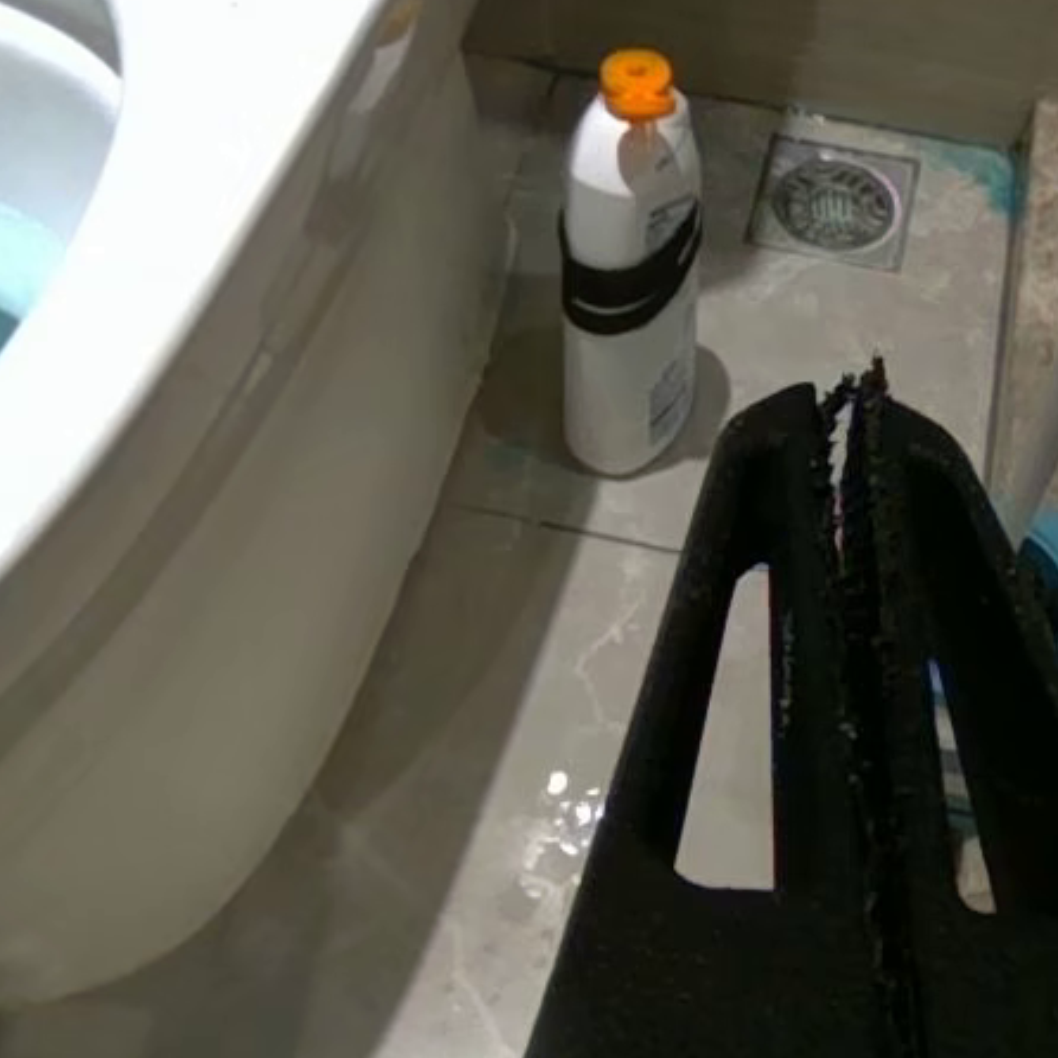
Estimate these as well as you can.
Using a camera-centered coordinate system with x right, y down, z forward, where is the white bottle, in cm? -1.8, -15.4, 68.2
